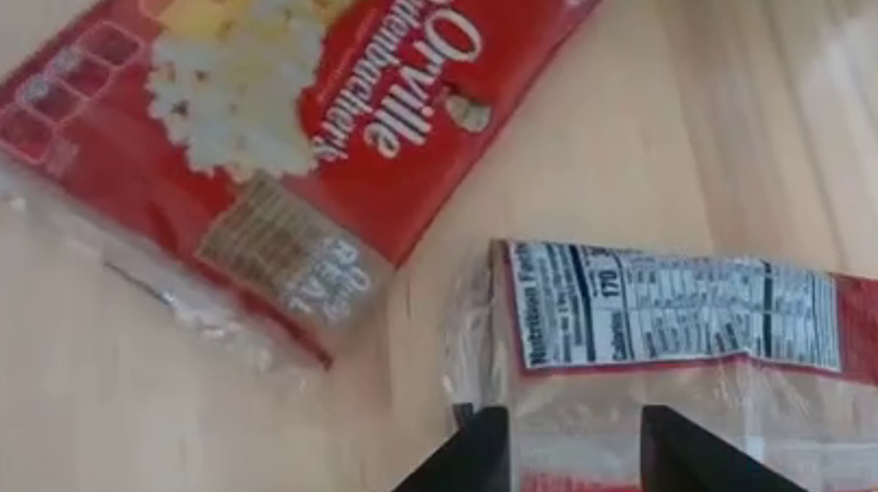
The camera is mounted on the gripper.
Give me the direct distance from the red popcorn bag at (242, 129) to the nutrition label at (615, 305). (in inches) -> 4.2
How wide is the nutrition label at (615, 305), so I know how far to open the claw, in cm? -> 3.0
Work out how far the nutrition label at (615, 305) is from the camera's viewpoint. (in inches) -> 7.7
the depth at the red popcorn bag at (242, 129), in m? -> 0.176
